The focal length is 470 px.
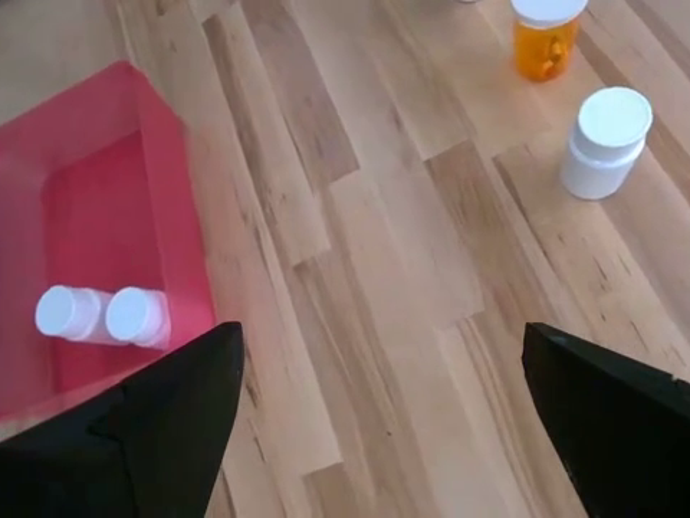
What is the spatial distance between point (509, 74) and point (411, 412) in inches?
9.98

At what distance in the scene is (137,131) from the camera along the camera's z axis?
448 millimetres

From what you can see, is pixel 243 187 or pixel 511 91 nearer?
pixel 511 91

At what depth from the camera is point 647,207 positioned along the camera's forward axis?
0.959 ft

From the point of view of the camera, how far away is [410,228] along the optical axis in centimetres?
33.9

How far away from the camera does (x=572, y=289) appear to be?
294 mm

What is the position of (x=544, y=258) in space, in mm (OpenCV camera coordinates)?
(130, 0, 304)

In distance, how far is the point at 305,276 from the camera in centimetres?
35.5

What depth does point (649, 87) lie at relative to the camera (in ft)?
1.020

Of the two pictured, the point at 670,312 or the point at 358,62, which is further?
the point at 358,62

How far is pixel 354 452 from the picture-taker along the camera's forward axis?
0.310 m

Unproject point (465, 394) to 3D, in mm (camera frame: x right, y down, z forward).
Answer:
(77, 87, 298)

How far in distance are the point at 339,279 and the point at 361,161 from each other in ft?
0.311

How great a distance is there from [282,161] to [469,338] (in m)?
0.205

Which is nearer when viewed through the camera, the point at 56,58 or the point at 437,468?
the point at 437,468

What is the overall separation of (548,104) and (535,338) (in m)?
0.281

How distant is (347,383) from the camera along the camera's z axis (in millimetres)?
324
